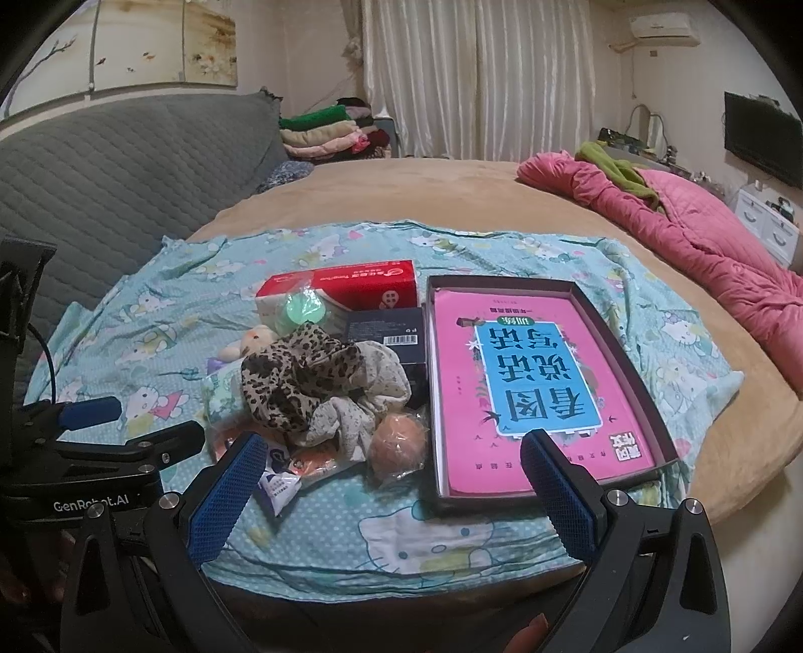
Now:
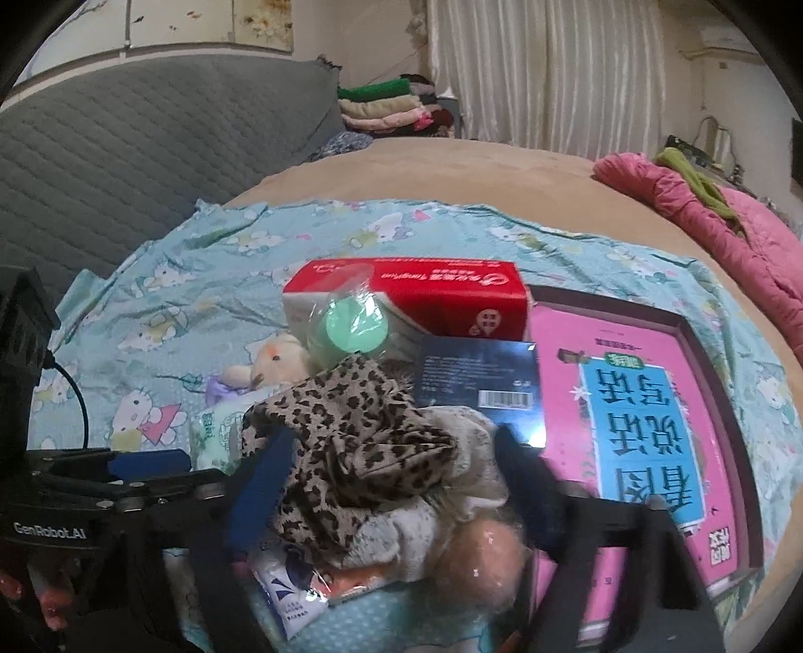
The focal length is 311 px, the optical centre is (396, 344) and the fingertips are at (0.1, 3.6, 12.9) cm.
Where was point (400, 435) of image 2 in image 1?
[329, 348]
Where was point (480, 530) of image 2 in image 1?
[390, 416]
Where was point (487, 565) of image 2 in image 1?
[395, 433]
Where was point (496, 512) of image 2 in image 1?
[401, 407]
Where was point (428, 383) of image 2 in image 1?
[351, 337]
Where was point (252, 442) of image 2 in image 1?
[248, 377]
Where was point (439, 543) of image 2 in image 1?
[368, 432]
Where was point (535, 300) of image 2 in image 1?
[436, 286]
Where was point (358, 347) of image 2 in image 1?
[307, 319]
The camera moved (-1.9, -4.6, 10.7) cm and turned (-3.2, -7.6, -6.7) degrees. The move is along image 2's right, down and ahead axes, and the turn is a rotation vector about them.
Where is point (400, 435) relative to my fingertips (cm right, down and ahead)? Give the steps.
Same point in image 1: (329, 348)
Lens distortion: small
Without the rotation = (329, 348) rotated by (3.2, 7.6, 6.7) degrees = (372, 325)
Disparity in y = 325 − 435 = -110 px
Pixels from centre = 325 − 344 = -19 px
Depth = (focal length × move down − pixels from centre × move ahead) / disparity = (311 × (-4.6) − (-19) × 10.7) / (-110) = (-1430.6 − (-203.3)) / (-110) = -1227.3 / (-110) = 11.2 cm
Right of the camera = (x − centre x) × depth / focal length = (400 − 396) × 11.2 / 311 = 0.1 cm
Down from the camera = (y − centre y) × depth / focal length = (435 − 344) × 11.2 / 311 = 3.3 cm
Offset = (right, down, depth) − fingertips = (0.1, 3.3, 11.2) − (0.1, 3.6, 12.9) = (0.0, -0.3, -1.7) cm
Between the fingers? yes
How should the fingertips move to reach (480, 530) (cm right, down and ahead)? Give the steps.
Same point in image 1: (390, 416)
Lens distortion: too large to triangulate
Estimated depth ≈ 12.6 cm
Right of the camera ≈ 4.0 cm
Down from the camera ≈ 8.9 cm
Offset = (right, down, depth) − fingertips = (4.0, 8.9, 12.6) − (0.1, 3.6, 12.9) = (3.9, 5.3, -0.3) cm
Between the fingers? no
